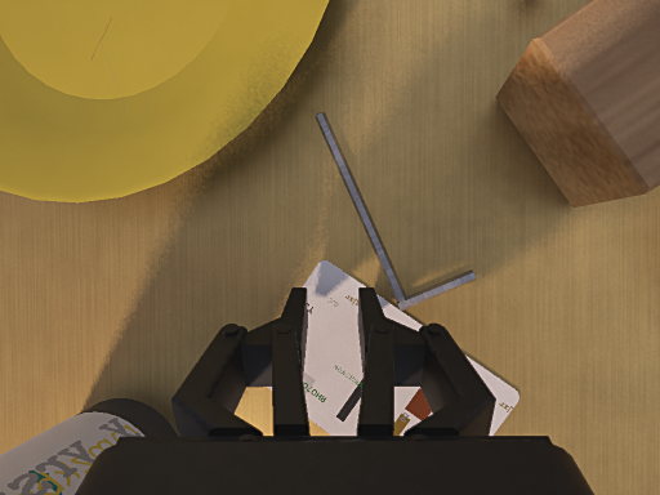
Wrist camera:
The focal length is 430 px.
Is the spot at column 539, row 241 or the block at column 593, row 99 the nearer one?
block at column 593, row 99

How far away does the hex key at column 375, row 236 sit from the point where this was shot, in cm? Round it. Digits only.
16

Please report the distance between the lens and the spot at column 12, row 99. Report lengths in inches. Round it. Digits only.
7

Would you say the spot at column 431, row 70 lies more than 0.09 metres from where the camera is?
Yep

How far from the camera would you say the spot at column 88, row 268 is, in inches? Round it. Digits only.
7

